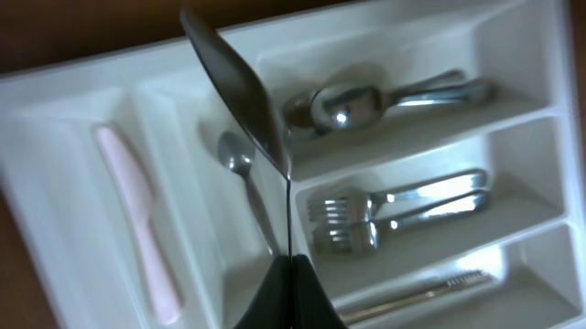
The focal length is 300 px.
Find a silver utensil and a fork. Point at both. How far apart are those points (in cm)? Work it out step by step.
Silver utensil: pixel (352, 206), depth ≈ 27.2 cm
Fork: pixel (344, 238), depth ≈ 27.5 cm
Gap across the image ≈ 3.2 cm
Depth gap = 27.5 − 27.2 = 0.3 cm
Total distance = √(gap across the image² + depth gap²) = √(3.2² + 0.3²) = 3.2 cm
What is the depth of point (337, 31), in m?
0.223
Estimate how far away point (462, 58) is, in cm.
29.3
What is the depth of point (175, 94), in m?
0.243
